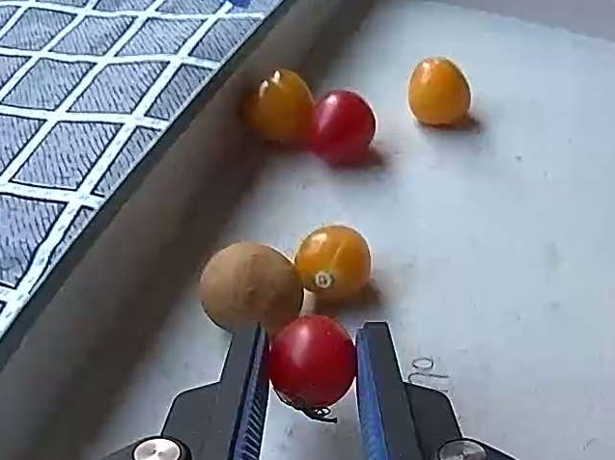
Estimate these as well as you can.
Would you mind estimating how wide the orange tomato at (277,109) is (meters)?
0.023 m
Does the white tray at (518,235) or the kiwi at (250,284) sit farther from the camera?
the white tray
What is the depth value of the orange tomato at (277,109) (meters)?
0.190 m
